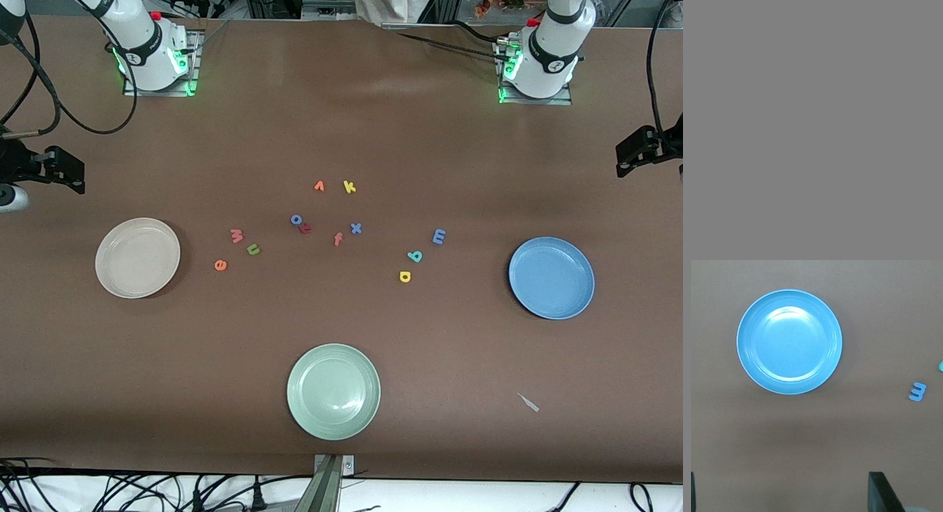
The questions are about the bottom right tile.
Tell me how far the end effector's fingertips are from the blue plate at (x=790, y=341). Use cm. approx 41.9 centimetres
